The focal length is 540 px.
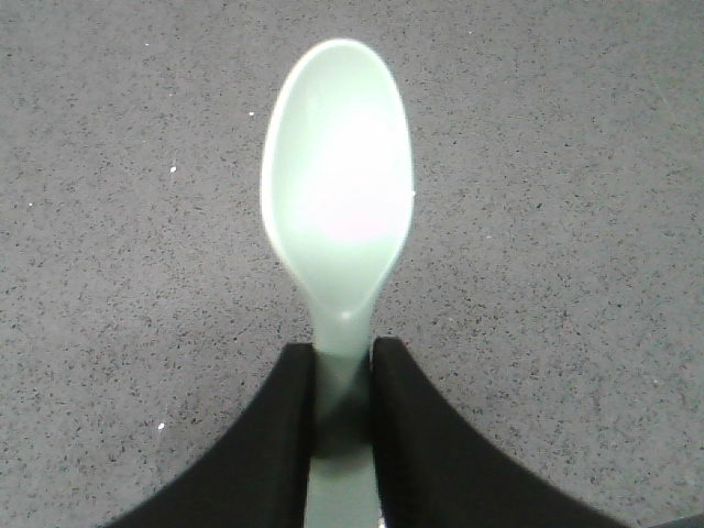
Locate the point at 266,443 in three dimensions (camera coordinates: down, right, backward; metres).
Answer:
(0.029, -0.010, -0.078)

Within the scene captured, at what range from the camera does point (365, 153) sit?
11.6 centimetres

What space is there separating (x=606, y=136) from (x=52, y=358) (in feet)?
1.587

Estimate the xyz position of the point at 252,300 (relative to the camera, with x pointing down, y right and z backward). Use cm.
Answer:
(4.6, -6.6, -41.5)

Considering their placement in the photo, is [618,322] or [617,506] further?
[618,322]

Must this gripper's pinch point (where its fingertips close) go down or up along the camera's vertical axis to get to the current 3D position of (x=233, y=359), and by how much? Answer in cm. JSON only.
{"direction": "down", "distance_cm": 5.6}

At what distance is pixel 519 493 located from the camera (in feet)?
0.212

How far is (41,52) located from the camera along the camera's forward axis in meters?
0.500

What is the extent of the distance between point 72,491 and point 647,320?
0.427 metres

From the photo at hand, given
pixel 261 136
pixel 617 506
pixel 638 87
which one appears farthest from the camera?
pixel 638 87

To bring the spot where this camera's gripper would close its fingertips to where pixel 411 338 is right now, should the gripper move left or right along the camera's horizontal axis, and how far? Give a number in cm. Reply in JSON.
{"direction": "right", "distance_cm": 5.4}

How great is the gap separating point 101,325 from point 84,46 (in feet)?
0.876

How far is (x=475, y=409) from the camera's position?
0.390 m

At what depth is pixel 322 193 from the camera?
114mm

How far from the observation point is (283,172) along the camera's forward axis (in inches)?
4.45

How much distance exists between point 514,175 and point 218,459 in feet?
1.427

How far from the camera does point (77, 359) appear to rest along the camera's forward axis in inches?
15.49

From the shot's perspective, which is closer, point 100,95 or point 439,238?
point 439,238

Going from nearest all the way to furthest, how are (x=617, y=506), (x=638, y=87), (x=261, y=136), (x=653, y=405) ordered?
(x=617, y=506) → (x=653, y=405) → (x=261, y=136) → (x=638, y=87)

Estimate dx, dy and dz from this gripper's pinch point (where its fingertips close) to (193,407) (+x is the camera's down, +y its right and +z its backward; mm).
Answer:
(86, -103, -262)

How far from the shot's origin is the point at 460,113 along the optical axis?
491 mm

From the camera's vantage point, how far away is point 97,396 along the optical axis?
0.384m

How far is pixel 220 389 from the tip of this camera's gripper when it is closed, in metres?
0.291

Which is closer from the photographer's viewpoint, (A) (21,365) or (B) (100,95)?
(A) (21,365)

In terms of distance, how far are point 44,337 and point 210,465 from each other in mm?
383

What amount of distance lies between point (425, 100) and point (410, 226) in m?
0.127

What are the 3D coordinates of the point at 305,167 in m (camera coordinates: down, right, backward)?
(-0.015, -0.007, -0.113)
